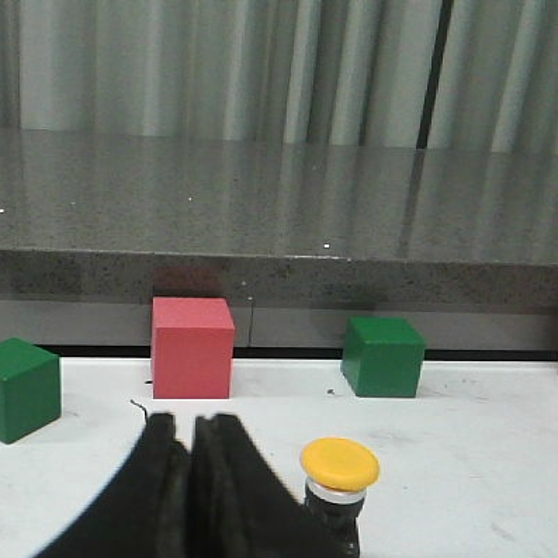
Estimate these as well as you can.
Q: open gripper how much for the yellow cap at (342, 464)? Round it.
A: My estimate is 0.04 m.
